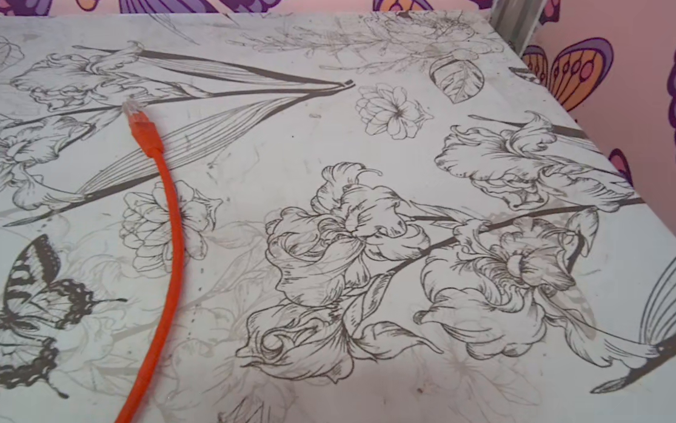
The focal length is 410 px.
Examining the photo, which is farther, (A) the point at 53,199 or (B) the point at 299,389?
(A) the point at 53,199

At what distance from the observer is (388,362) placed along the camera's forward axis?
0.185 metres

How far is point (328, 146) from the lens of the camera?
0.281m

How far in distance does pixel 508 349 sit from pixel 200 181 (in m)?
0.189

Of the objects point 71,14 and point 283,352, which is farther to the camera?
point 71,14

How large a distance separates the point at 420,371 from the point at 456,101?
216mm

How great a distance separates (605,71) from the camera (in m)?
0.372

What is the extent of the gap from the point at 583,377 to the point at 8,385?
0.828 feet

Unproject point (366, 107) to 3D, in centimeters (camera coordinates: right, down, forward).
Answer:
(2.0, -7.2, 31.6)

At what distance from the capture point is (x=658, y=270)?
0.239 meters

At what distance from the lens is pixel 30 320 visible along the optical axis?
0.177 metres

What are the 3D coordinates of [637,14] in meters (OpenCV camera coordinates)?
(0.228, -0.139, 0.343)

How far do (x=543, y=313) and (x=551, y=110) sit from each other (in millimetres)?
185

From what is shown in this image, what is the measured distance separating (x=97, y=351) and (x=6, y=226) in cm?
9.6

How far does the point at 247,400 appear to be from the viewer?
166mm

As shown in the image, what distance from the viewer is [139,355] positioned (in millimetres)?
173

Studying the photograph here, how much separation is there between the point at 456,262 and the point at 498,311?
0.105ft

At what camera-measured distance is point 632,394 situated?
189mm

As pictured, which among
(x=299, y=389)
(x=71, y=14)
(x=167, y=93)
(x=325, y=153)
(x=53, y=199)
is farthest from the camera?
(x=71, y=14)

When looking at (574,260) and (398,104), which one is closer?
(574,260)

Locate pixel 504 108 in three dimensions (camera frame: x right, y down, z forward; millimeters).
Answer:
(127, -72, 332)

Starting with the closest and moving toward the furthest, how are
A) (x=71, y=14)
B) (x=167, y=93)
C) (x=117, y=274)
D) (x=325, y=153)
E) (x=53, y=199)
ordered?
1. (x=117, y=274)
2. (x=53, y=199)
3. (x=325, y=153)
4. (x=167, y=93)
5. (x=71, y=14)

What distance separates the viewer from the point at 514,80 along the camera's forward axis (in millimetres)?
363
